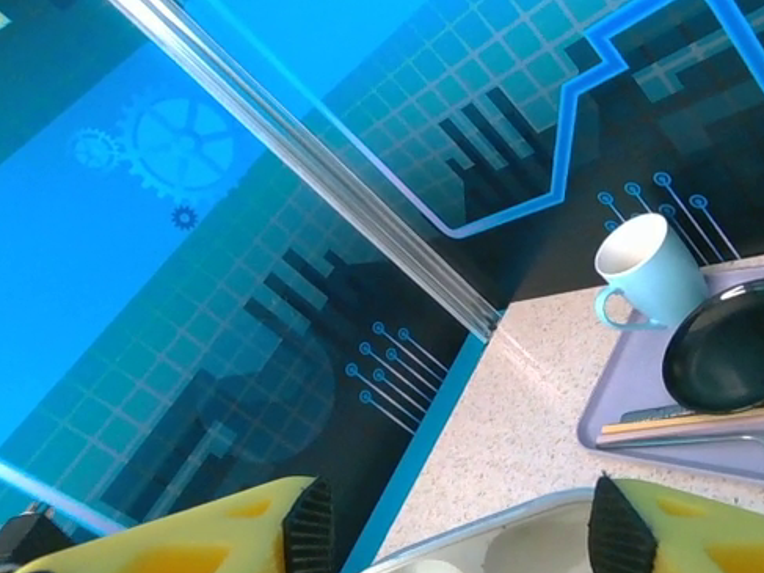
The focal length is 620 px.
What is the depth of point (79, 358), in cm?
67.0
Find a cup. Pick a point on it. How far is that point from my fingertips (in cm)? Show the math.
Where the fingertips would meet: pixel (463, 507), depth ≈ 9.3 cm
Cup: pixel (645, 264), depth ≈ 57.9 cm
Forward = object depth - fingertip depth = 57.9 - 9.3 = 48.6 cm
Right of the fingertips ≈ 17.9 cm
Down from the fingertips ≈ -4.9 cm
Distance = √(forward² + right² + down²) = √(48.6² + 17.9² + (-4.9)²) = 52.0 cm
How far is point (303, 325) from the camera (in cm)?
82.8
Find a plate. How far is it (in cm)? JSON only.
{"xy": [739, 350], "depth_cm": 54.6}
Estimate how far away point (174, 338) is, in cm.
73.0
